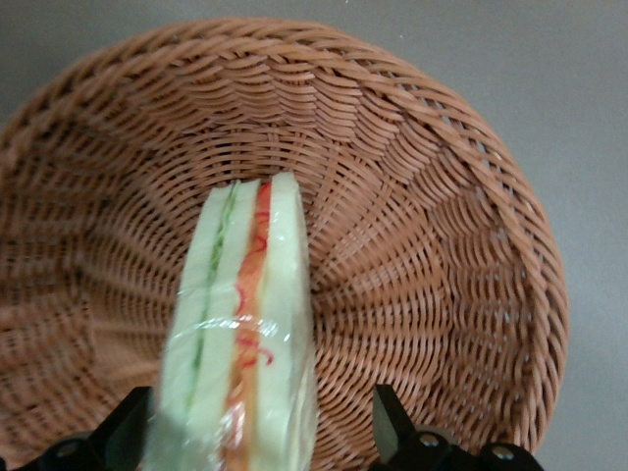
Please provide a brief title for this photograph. Wrapped Sandwich in a Basket
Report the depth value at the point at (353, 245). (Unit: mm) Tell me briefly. Around 205 millimeters.
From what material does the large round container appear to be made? Woven wicker
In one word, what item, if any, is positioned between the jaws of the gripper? Sandwich
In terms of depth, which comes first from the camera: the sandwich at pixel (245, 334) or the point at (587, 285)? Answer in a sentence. The sandwich at pixel (245, 334) is closest.
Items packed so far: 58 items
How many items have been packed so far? 58 items
